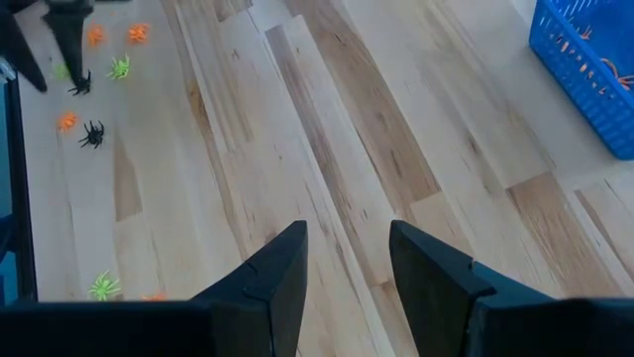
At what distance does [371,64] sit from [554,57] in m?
0.149

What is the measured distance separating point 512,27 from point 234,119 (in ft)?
0.905

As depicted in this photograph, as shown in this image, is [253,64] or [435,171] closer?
[435,171]

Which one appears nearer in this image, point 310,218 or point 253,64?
point 310,218

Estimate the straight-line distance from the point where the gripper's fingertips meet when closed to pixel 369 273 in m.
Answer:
0.169

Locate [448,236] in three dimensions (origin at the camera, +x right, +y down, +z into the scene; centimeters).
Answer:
(10.1, 4.6, 25.9)

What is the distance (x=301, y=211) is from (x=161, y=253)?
0.143 m

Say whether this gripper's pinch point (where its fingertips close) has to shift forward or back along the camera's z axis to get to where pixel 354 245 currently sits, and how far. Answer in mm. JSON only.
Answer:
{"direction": "forward", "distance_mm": 164}

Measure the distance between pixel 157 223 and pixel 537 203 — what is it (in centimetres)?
34.0

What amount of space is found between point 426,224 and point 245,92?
0.718ft

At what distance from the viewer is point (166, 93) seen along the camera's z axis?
0.353m

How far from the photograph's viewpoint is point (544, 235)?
245 mm

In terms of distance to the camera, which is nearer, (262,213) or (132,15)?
(262,213)

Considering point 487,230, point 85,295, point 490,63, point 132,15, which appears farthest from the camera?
point 132,15

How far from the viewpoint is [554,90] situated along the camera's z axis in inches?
10.57

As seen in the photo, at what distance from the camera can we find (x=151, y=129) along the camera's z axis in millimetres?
346

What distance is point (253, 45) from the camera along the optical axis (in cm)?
34.5

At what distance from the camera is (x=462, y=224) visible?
0.849ft

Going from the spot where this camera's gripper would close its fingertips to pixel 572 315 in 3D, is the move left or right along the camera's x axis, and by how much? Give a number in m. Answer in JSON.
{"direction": "right", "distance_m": 0.020}

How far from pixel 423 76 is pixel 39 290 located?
1.433 ft

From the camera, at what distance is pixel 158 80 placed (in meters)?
0.360

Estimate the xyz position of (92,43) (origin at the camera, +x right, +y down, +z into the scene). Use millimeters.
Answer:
(-286, -169, 396)

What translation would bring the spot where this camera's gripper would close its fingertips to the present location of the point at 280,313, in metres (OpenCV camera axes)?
(-0.019, 0.009, -0.044)

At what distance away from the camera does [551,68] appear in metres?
0.267

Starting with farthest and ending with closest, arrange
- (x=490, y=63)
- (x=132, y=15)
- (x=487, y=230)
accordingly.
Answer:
(x=132, y=15)
(x=490, y=63)
(x=487, y=230)

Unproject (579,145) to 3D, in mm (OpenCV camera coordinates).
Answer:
(205, -27, 255)

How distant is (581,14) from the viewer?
26.9 centimetres
